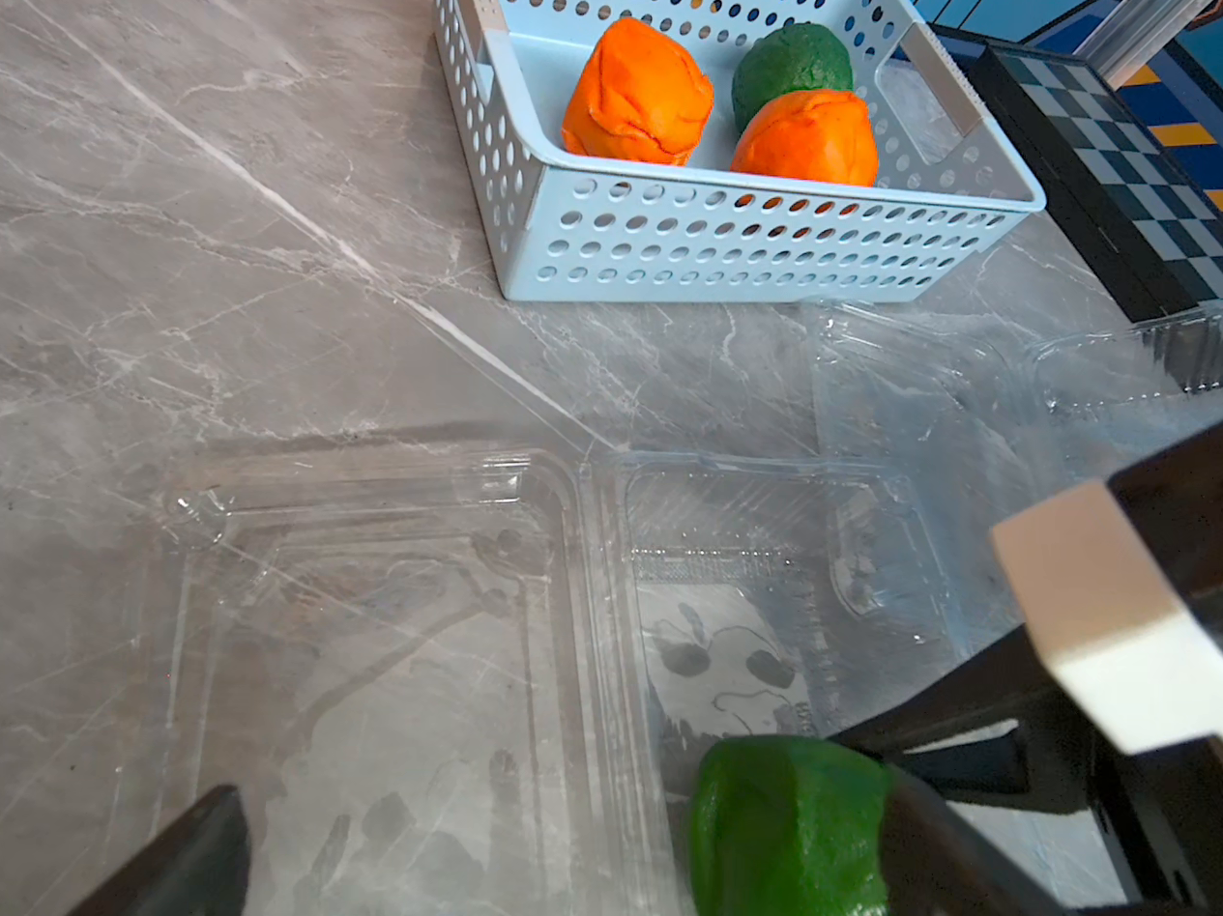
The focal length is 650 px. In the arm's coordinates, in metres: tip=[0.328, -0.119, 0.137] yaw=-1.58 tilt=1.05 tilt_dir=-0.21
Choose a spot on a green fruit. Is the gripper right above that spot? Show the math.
Green fruit: pixel (800, 55)
Going straight down, the gripper lands at: (440, 847)
Gap right in the image ≈ 0.158 m
Gap up in the image ≈ 0.371 m
Image right, in the arm's axes = (cos(yaw), sin(yaw)) = (cos(-1.58), sin(-1.58)) = (-0.009, -1.000)
Image up, in the arm's axes = (-sin(yaw), cos(yaw)) = (1.000, -0.009)
Move = gap right × image right + gap up × image up = 0.158 × (-0.009, -1.000) + 0.371 × (1.000, -0.009) = (0.370, -0.161) m
Goal = tip + move = (0.328, -0.119) + (0.370, -0.161) = (0.698, -0.280) m
Distance to move = √(0.370² + (-0.161)²) = 0.404 m
Lined up (within 0.02 m)? 0.404 ≥ 0.02, so no
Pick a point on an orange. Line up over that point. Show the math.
Orange: pixel (638, 107)
Going straight down, the gripper lands at: (440, 847)
Gap right in the image ≈ 0.056 m
Gap up in the image ≈ 0.292 m
Image right, in the arm's axes = (cos(yaw), sin(yaw)) = (cos(-1.58), sin(-1.58)) = (-0.009, -1.000)
Image up, in the arm's axes = (-sin(yaw), cos(yaw)) = (1.000, -0.009)
Move = gap right × image right + gap up × image up = 0.056 × (-0.009, -1.000) + 0.292 × (1.000, -0.009) = (0.291, -0.059) m
Goal = tip + move = (0.328, -0.119) + (0.291, -0.059) = (0.619, -0.178) m
Distance to move = √(0.291² + (-0.059)²) = 0.297 m
Already lined up (within 0.02 m)? 0.297 ≥ 0.02, so no
